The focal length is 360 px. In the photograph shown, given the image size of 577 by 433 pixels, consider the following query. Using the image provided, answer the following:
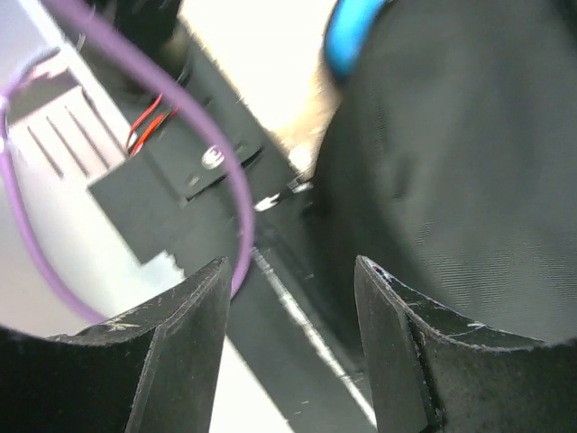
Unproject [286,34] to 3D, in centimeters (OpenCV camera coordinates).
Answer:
(-0.7, -14.4, 27.0)

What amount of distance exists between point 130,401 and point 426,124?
0.549ft

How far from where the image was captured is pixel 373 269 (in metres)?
0.125

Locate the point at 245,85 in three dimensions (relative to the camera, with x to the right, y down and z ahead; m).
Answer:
(-0.037, -0.102, 0.263)

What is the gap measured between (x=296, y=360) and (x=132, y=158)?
178mm

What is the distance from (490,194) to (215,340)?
0.475 feet

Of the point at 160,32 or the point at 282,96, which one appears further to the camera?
the point at 282,96

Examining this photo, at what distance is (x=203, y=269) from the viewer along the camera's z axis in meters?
0.126

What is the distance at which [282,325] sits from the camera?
0.241m

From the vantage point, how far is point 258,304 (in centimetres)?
24.1

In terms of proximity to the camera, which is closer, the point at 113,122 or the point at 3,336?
the point at 3,336

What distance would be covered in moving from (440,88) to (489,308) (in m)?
0.110

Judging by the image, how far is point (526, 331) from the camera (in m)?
0.168

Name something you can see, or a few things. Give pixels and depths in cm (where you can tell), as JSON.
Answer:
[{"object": "bag", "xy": [469, 162], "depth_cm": 17.4}, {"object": "purple cable", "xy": [239, 198]}]

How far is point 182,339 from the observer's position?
85mm

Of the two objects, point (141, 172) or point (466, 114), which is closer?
point (466, 114)

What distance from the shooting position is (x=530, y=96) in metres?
0.182

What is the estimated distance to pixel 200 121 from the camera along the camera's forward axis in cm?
24.6
